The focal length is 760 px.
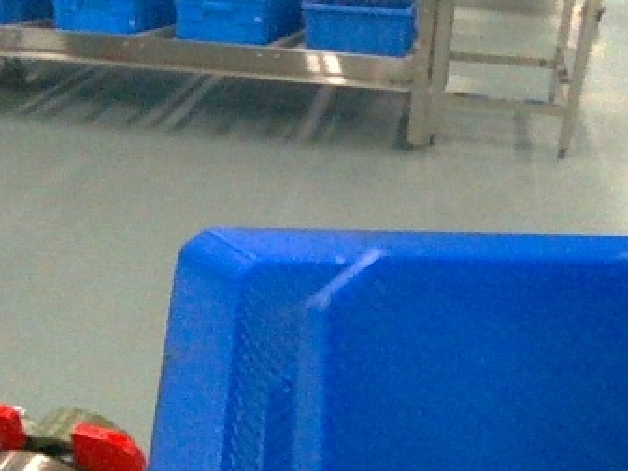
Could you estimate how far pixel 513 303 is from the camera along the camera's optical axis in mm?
64

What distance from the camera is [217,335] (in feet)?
0.214

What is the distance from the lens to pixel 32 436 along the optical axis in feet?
1.335

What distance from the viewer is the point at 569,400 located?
0.204 feet

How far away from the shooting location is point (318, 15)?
2501mm

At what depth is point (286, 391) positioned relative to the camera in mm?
63

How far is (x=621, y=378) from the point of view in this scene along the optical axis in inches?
2.44

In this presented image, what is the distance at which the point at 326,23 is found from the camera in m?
2.505

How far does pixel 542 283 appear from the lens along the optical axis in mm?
65

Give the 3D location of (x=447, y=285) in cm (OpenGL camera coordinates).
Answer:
(1.1, -0.4, -6.4)
